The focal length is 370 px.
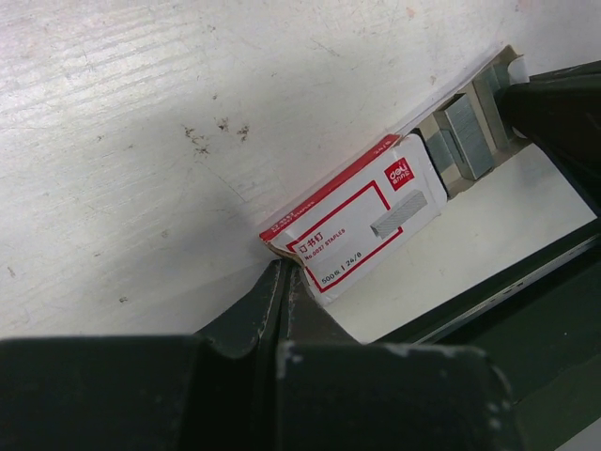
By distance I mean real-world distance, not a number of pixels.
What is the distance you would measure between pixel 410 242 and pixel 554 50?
4.29 inches

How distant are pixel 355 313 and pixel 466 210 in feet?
0.235

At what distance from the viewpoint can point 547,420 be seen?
247 mm

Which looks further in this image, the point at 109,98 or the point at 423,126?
the point at 423,126

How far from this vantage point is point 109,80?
11.4 centimetres

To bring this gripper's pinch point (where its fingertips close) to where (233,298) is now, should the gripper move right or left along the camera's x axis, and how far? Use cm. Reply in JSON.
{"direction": "left", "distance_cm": 2.1}

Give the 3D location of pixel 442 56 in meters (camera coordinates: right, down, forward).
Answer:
(0.059, -0.070, 0.149)

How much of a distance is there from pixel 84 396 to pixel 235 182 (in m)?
0.110

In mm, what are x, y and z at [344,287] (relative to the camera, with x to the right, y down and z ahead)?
(19, 24, 150)

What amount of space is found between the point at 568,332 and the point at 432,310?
0.367 ft

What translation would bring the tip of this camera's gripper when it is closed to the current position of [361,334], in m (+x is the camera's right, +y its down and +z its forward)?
(0.035, 0.033, 0.026)

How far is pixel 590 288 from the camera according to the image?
0.743ft

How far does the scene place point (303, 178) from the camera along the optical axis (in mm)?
144

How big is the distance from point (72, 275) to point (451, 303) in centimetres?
17.2

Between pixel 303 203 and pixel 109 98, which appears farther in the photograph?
pixel 303 203

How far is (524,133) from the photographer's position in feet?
0.507

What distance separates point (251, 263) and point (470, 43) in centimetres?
12.8

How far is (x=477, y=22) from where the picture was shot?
0.149m

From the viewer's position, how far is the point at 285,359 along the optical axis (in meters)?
0.032

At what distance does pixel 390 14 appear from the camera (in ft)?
0.450

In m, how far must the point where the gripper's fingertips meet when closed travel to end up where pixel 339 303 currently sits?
0.033

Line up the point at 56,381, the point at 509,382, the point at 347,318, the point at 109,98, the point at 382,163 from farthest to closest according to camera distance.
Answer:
the point at 509,382 > the point at 347,318 > the point at 382,163 > the point at 109,98 > the point at 56,381

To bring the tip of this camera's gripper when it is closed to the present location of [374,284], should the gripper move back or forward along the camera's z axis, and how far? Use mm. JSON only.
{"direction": "forward", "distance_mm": 20}

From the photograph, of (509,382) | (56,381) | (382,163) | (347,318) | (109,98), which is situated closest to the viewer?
(56,381)

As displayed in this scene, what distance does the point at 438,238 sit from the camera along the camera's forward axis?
0.571ft

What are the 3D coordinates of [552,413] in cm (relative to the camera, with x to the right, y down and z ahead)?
(17.2, 12.5, 24.7)

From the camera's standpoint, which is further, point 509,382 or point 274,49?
point 509,382
